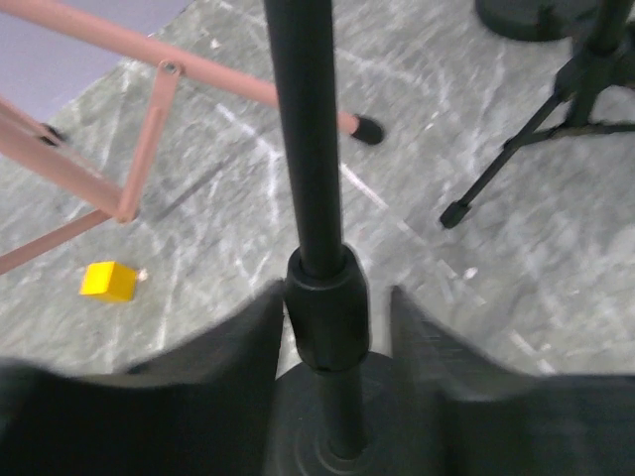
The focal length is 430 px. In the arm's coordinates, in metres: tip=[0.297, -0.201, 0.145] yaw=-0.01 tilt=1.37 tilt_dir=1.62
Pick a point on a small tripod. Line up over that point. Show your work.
Small tripod: at (612, 52)
Spot straight below the gripper: (405, 363)
Error right in the picture ≈ 0.122 m
Error up in the picture ≈ 0.120 m
Picture right, in the arm's axes = (cos(yaw), sin(yaw)) = (cos(-0.01), sin(-0.01)) = (1.000, -0.010)
Picture up, in the arm's axes = (-sin(yaw), cos(yaw)) = (0.010, 1.000)
Move = error right * picture right + error up * picture up = 0.122 * (1.000, -0.010) + 0.120 * (0.010, 1.000) = (0.123, 0.119) m
Target = tip + move = (0.297, -0.201) + (0.123, 0.119) = (0.420, -0.082) m
Length of the move = sqrt(0.123^2 + 0.119^2) = 0.171 m
Lined up before moving (within 0.02 m)? 0.171 >= 0.02, so no
